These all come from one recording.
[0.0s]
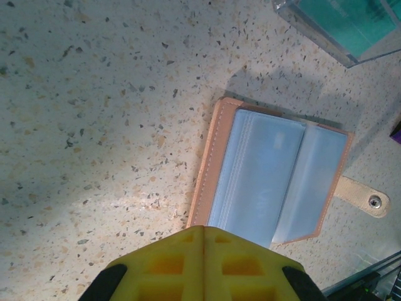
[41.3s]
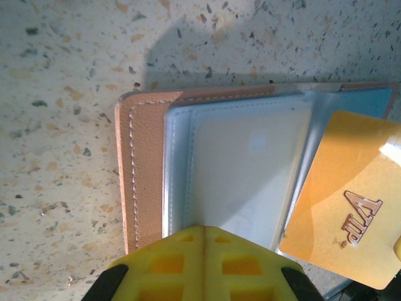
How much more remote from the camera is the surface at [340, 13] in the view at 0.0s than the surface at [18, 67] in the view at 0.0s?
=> Roughly 7.4 cm.
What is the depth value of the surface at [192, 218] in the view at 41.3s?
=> Somewhere near 9.0 cm.
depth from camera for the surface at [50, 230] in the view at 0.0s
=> Depth: 10.3 cm.
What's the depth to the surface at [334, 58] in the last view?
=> I'd estimate 11.0 cm.
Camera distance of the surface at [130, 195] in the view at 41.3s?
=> About 7.6 cm from the camera.
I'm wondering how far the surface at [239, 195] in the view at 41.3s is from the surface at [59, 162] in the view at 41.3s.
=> It's about 6.5 cm.
